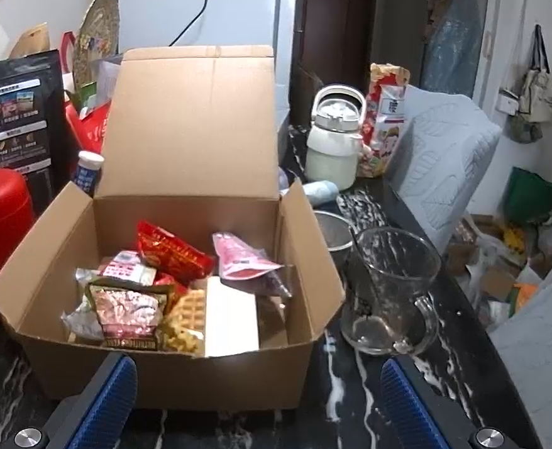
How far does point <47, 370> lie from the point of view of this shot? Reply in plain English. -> Estimated at 26.1 cm.
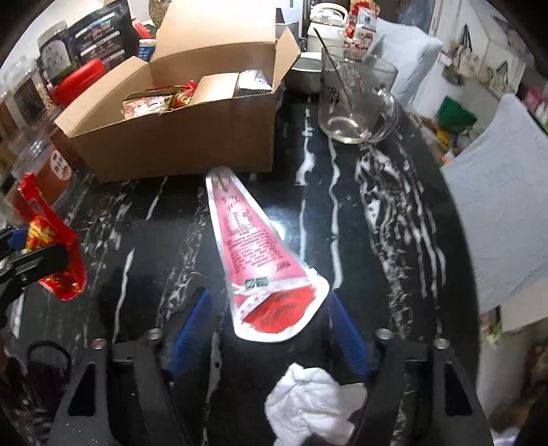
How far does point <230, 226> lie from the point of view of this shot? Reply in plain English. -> Estimated at 17.4 cm.
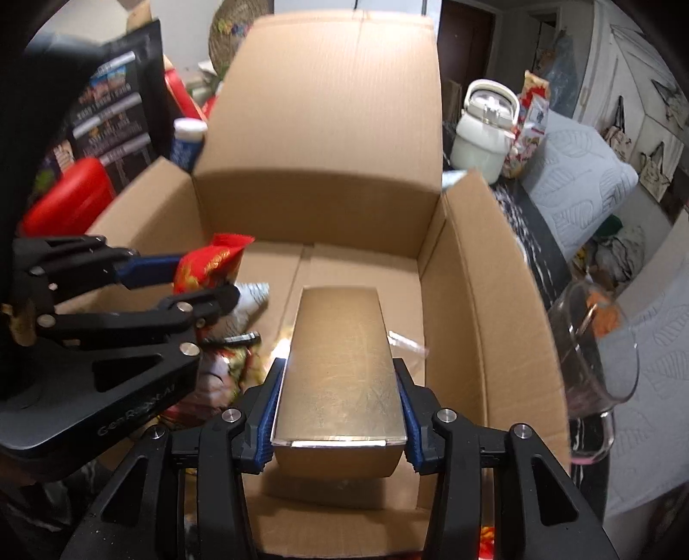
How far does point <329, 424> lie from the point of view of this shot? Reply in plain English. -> Estimated at 7.7 cm.
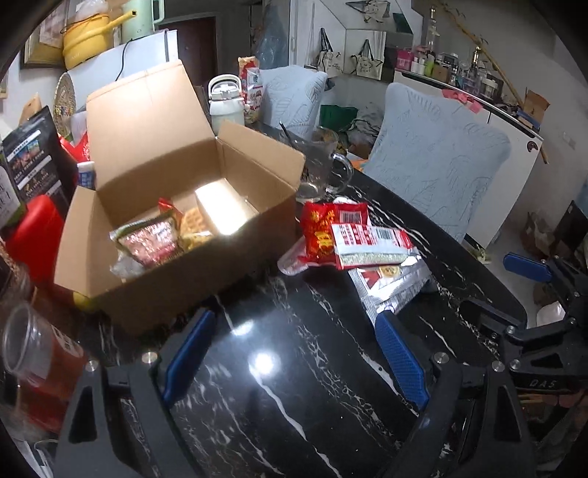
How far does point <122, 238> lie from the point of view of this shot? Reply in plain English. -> Estimated at 19.8 cm.
